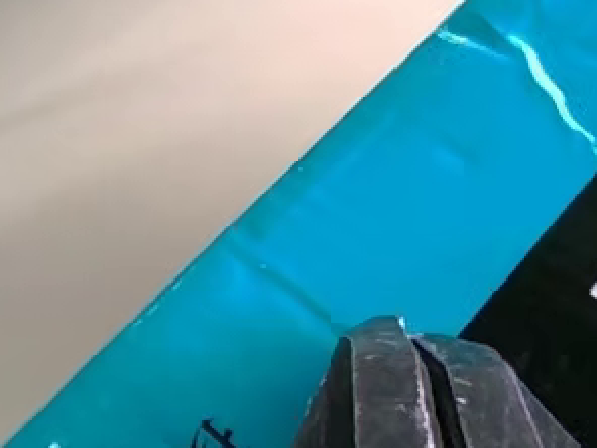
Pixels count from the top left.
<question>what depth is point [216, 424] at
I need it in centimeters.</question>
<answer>11.5 cm from the camera.</answer>
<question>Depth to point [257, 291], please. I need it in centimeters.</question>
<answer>That's 12.6 cm.</answer>
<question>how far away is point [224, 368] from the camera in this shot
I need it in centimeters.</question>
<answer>Somewhere near 11.9 cm.</answer>
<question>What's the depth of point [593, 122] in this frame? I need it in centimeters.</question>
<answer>It's 13.3 cm away.</answer>
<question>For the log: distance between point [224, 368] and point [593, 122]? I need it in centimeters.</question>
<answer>My estimate is 7.3 cm.</answer>
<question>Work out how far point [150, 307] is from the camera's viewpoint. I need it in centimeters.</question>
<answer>It's about 13.0 cm away.</answer>
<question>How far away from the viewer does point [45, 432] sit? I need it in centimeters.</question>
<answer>Looks like 12.2 cm.</answer>
